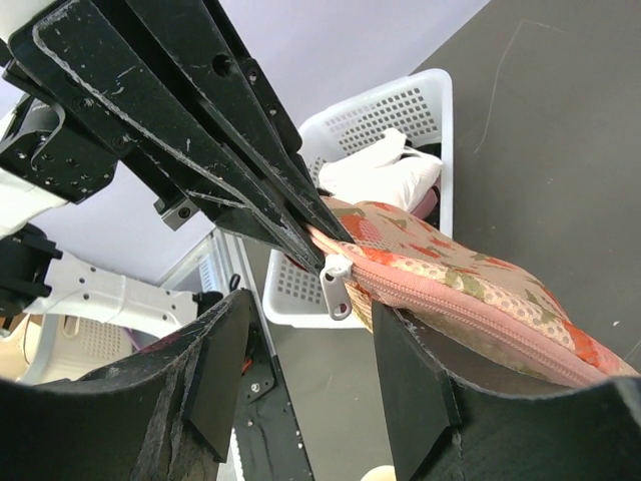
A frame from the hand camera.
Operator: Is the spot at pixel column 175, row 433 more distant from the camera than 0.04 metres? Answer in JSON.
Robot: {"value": true}
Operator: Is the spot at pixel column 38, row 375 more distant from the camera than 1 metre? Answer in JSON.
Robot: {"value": false}
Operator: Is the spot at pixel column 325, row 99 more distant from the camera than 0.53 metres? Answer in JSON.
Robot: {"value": true}
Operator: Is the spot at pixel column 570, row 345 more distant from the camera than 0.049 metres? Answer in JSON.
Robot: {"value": true}
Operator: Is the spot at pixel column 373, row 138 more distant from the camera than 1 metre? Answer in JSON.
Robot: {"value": false}
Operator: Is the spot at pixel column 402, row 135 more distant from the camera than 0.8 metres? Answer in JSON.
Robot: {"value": false}
